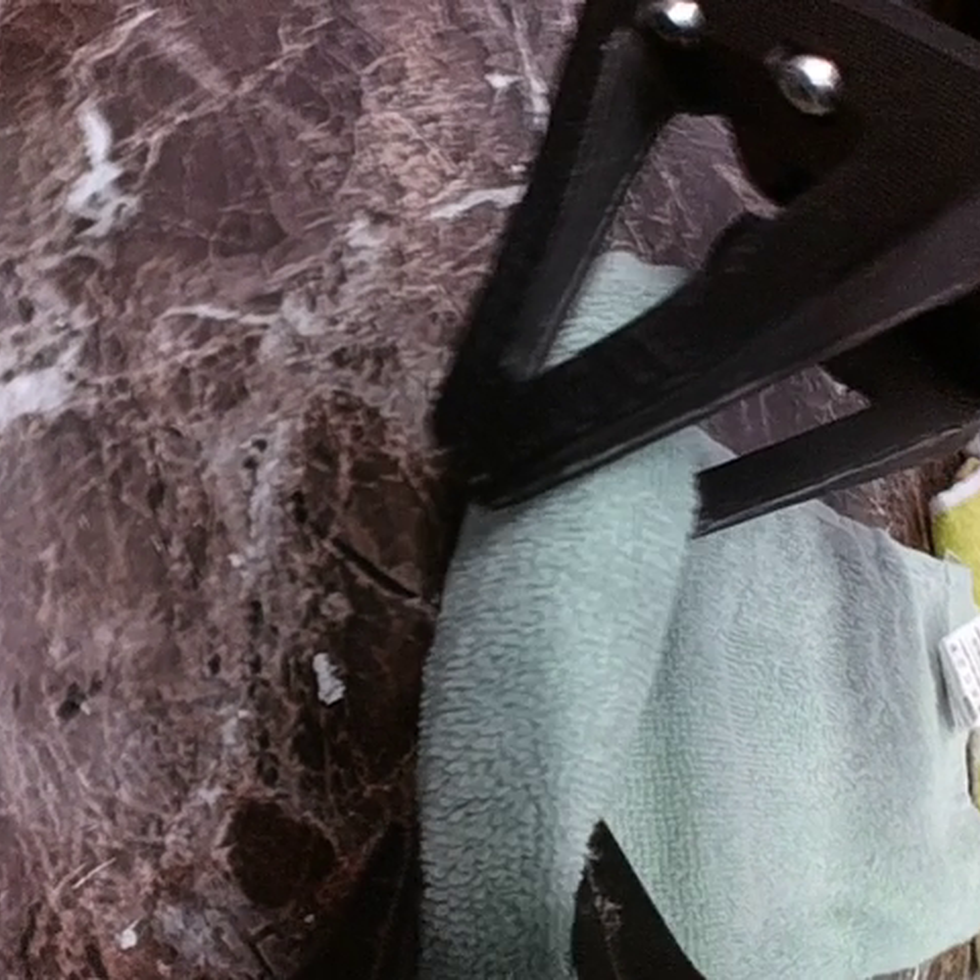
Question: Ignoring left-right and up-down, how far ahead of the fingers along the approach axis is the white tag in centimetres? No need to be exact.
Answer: 8 centimeters

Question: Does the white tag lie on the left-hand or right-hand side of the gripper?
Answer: right

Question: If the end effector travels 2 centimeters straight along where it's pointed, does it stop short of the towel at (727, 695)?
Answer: yes

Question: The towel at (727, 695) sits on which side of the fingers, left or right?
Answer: right

